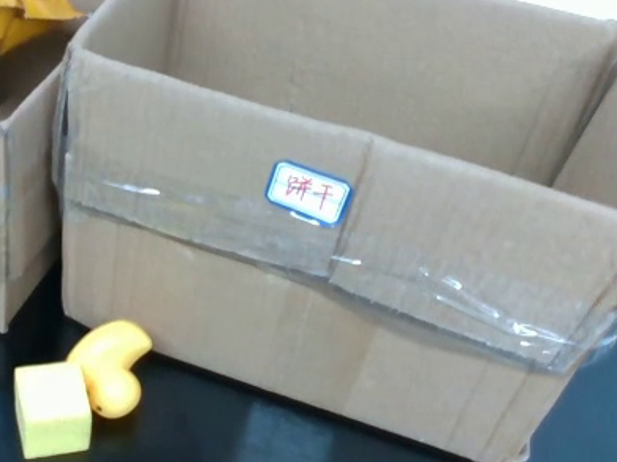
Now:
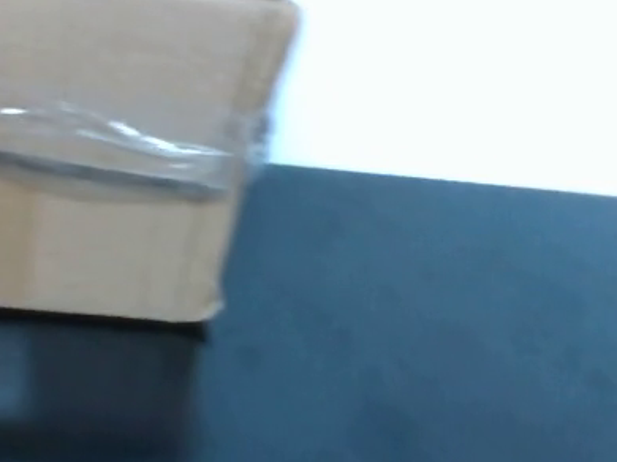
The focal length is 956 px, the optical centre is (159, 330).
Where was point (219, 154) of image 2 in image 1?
[564, 342]
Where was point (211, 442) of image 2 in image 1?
out of view
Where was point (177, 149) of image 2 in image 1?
[522, 329]
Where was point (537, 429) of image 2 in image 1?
out of view
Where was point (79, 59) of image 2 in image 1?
[448, 235]
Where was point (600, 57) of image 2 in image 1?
out of view
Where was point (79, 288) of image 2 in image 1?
[392, 411]
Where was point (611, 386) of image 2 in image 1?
out of view
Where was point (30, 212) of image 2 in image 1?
[365, 341]
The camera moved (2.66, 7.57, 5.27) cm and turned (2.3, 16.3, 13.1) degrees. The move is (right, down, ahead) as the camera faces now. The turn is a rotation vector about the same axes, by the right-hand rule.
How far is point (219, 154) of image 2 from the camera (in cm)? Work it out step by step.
Same point in image 1: (564, 342)
Lens distortion: small
Without the rotation = (564, 342) rotated by (-2.3, -16.3, -13.1) degrees = (270, 322)
Disparity in y = 322 − 154 = 168 px
Pixels from centre = 322 − 330 = -8 px
Depth = (focal length × move down − pixels from centre × move ahead) / disparity = (956 × 7.57 − (-8) × 5.27) / 168 = (7236.92 − (-42.16)) / 168 = 7279.08 / 168 = 43.3 cm
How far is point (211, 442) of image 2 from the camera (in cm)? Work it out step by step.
Same point in image 1: out of view, so can't triangulate
Depth ≈ 46.0 cm
